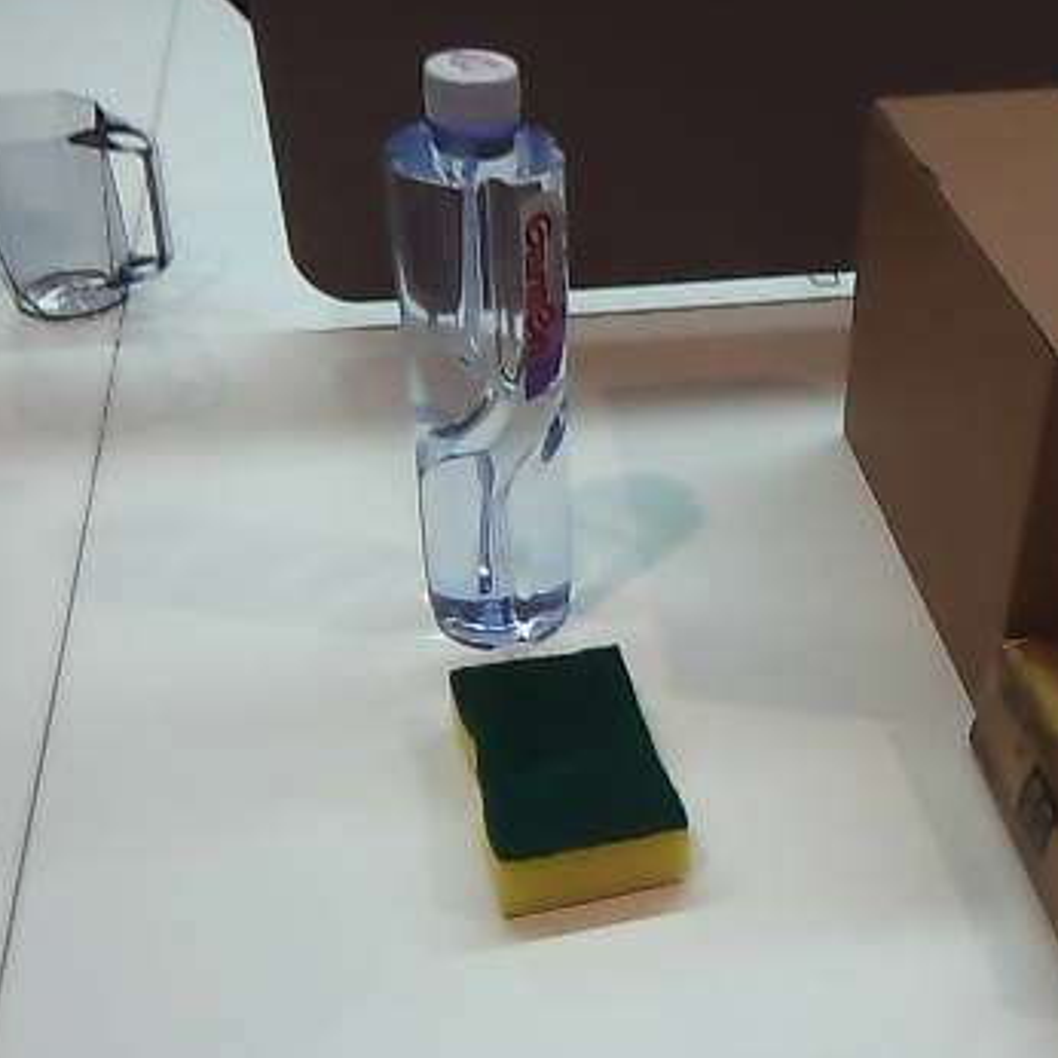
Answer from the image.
1. Could you tell me whether the sponge near 582,805 would fit into a gap 2in wide? Write 1 for yes and 0 for no.
0
